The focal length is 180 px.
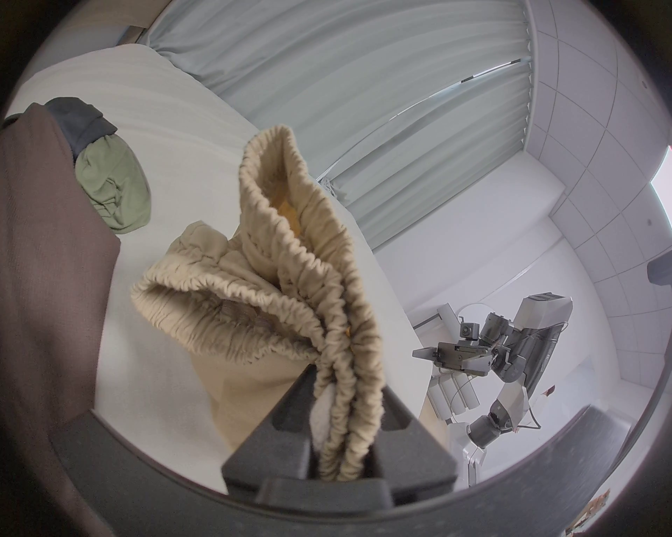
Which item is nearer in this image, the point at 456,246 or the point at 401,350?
the point at 401,350

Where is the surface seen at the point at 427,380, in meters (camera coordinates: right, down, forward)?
(0.453, 0.556, 0.755)

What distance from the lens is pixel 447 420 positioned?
1.668m

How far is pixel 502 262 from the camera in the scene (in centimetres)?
197.1

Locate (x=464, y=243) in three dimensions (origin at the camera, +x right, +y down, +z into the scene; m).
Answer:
(1.523, -0.298, 1.873)

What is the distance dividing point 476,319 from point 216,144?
300.1cm

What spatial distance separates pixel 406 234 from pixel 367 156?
1.223m

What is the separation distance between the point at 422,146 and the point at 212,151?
1538 mm

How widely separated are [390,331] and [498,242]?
6.695 ft

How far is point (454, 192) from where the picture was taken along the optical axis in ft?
6.151

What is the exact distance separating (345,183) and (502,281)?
2438mm

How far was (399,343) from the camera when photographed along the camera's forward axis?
68.9 centimetres

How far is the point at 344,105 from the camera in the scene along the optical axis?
0.866 m

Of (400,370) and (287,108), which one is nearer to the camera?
(400,370)

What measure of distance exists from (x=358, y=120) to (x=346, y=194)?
61.5 centimetres

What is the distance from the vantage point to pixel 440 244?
6.585ft

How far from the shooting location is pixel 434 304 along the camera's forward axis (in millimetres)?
2302

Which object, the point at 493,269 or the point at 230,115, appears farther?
the point at 493,269

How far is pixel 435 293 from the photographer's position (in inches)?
88.78

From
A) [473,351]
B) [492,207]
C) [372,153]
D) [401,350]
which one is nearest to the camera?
[473,351]

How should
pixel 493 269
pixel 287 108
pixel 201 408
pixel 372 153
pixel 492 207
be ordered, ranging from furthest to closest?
pixel 493 269 > pixel 492 207 > pixel 372 153 > pixel 287 108 > pixel 201 408

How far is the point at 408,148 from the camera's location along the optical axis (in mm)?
1220

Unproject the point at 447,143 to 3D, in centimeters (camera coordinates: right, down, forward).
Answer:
(99.9, -111.5, 126.2)
